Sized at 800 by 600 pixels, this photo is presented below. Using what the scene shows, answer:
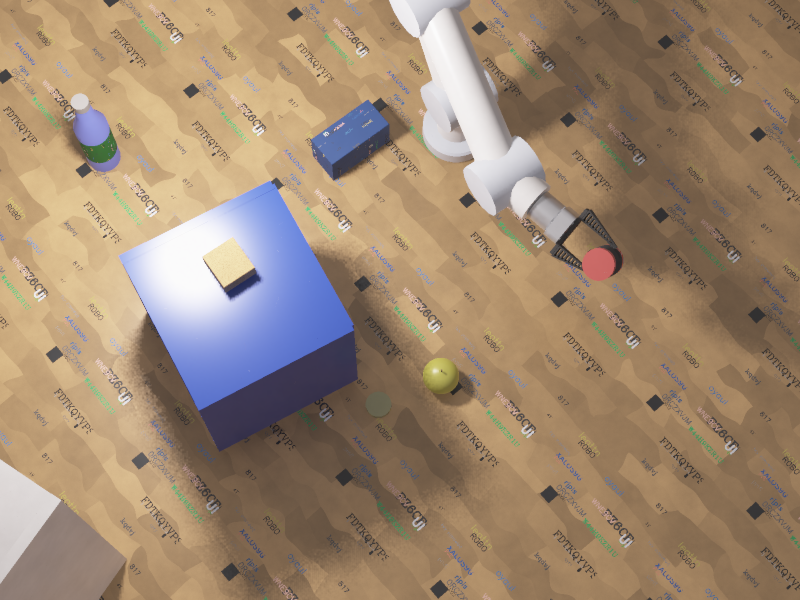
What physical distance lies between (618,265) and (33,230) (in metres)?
1.054

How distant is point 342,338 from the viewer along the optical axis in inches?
92.56

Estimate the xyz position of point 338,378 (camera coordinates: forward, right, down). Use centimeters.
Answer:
(255.1, -10.4, 13.3)

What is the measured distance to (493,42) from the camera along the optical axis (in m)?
2.828

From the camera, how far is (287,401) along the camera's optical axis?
251.5 cm

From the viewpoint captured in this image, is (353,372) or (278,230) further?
(353,372)

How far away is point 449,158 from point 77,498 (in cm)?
89.1

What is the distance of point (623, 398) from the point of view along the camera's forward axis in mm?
2614

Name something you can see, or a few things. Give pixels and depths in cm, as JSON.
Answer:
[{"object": "cap", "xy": [378, 404], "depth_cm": 259.6}, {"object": "bottle", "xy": [602, 262], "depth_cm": 238.4}]

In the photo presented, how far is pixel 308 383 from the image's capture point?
2.482 metres

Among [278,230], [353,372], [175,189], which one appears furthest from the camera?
[175,189]

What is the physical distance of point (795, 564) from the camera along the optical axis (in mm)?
2526

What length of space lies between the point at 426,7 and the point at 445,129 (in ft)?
0.900

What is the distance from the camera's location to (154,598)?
250.1cm

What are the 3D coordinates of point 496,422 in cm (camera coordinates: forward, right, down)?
(259.9, 16.7, 21.2)

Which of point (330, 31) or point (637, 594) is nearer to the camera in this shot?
point (637, 594)

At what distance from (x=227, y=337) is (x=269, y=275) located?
0.393 ft

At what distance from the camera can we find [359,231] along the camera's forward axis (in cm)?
270.7
